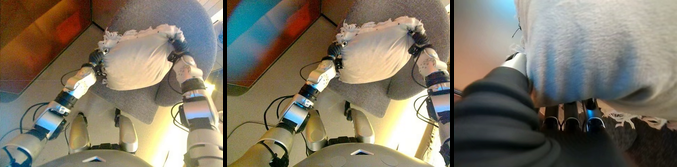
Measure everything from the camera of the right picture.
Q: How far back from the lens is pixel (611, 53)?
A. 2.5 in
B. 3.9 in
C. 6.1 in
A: A
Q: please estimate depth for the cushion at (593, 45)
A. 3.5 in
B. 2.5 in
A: B
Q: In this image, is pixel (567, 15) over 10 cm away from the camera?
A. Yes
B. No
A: B
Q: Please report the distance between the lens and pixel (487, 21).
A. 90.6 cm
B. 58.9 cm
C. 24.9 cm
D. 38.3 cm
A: B
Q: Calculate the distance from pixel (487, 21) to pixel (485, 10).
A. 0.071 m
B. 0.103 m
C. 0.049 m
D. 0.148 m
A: C
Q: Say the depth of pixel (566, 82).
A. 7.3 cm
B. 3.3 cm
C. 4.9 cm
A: A
